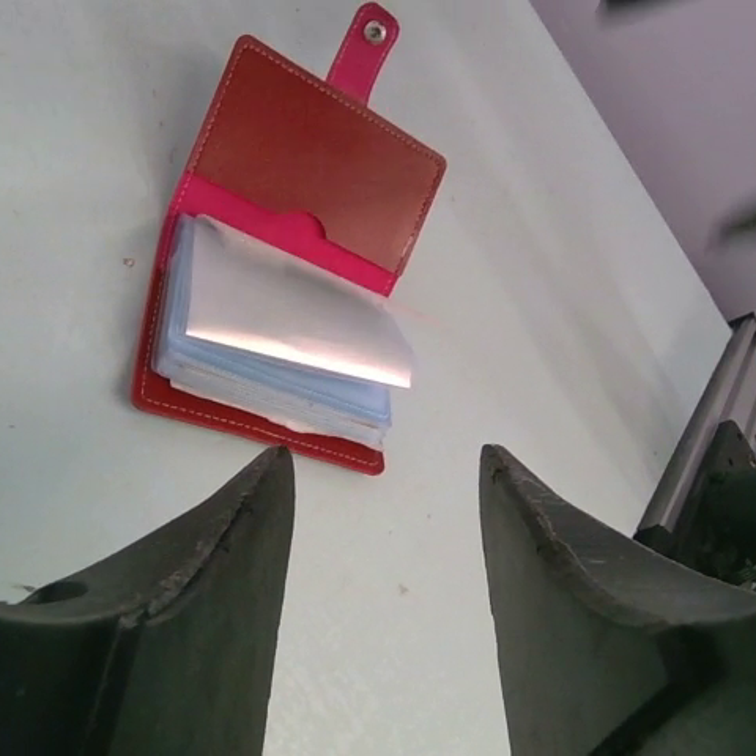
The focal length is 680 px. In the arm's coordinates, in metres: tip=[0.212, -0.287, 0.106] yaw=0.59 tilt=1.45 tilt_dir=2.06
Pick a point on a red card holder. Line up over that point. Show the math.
Red card holder: at (307, 172)
Going straight down, the gripper lands at: (185, 560)
Error right in the image ≈ 0.011 m
Error up in the image ≈ 0.153 m
Image right, in the arm's axes = (cos(yaw), sin(yaw)) = (cos(0.59), sin(0.59)) = (0.831, 0.556)
Image up, in the arm's axes = (-sin(yaw), cos(yaw)) = (-0.556, 0.831)
Move = error right × image right + error up × image up = 0.011 × (0.831, 0.556) + 0.153 × (-0.556, 0.831) = (-0.076, 0.133) m
New position = tip + move = (0.212, -0.287) + (-0.076, 0.133) = (0.136, -0.154) m
Distance to move = √((-0.076)² + 0.133²) = 0.153 m
Lined up before the move (within 0.02 m)? 0.153 ≥ 0.02, so no
